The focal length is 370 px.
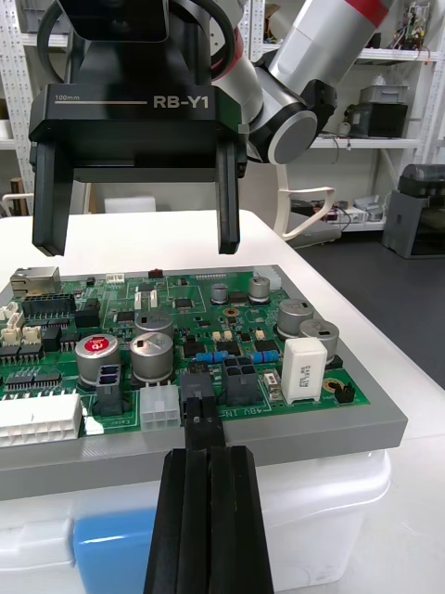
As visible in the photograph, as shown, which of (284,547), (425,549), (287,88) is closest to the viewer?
(284,547)

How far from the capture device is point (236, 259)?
2.406 ft

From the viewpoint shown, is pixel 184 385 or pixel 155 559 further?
pixel 184 385

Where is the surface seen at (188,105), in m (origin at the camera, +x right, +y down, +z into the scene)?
(-0.013, -0.083, 0.158)

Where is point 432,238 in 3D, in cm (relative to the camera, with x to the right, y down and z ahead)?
(176.3, -46.8, 298.8)

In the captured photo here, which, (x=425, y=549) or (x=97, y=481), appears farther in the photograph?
(x=425, y=549)

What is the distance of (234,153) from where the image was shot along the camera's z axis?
17.3cm

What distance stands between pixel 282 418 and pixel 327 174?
3576 mm

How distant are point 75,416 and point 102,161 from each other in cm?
12.9

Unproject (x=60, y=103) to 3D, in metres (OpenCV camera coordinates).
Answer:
(-0.068, -0.082, 0.154)

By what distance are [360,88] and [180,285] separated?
10.731 ft

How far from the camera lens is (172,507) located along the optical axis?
89 millimetres

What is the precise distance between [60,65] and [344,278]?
254.6cm

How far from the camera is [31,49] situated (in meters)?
2.325

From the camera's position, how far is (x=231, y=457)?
102 mm

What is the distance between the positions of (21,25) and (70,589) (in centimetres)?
291.0

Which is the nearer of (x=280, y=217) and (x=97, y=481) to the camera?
(x=97, y=481)

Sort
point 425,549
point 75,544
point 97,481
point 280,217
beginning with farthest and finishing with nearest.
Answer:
point 280,217 → point 425,549 → point 75,544 → point 97,481

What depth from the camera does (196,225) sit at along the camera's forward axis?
0.931m

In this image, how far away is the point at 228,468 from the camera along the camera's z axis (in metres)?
0.098

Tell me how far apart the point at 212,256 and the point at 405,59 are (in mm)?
2830

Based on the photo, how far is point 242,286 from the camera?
0.245 metres

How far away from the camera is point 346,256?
3.096 m
